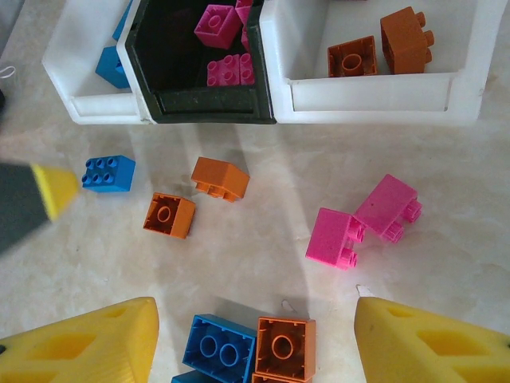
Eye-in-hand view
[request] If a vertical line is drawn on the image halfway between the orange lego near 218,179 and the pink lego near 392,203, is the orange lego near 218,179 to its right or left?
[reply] left
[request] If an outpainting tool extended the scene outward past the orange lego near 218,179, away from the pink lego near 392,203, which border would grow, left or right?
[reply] left
